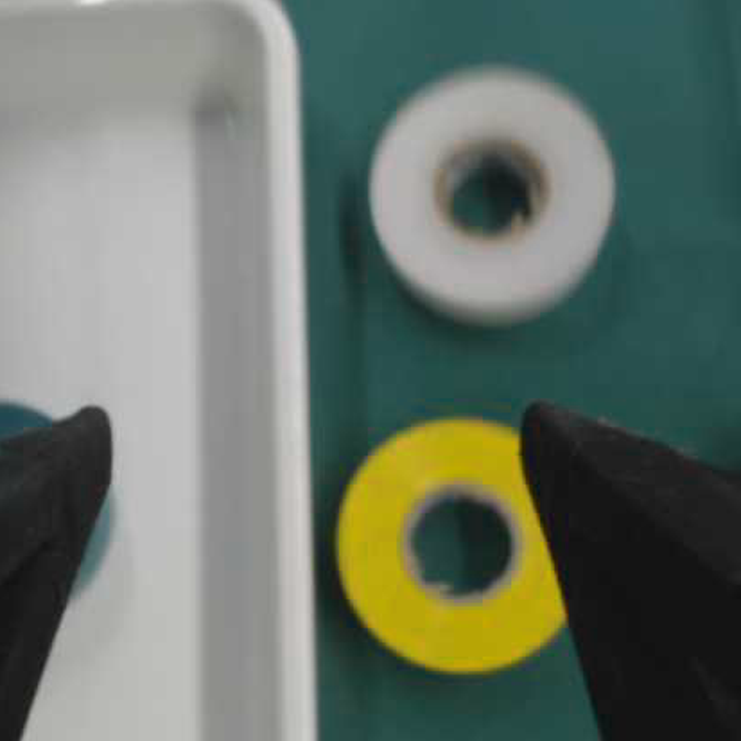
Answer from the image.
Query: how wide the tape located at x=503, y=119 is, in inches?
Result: 3.2
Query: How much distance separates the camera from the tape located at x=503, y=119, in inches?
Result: 14.7
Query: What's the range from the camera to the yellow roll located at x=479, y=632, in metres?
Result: 0.339
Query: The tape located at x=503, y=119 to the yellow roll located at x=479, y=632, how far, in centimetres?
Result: 16.5
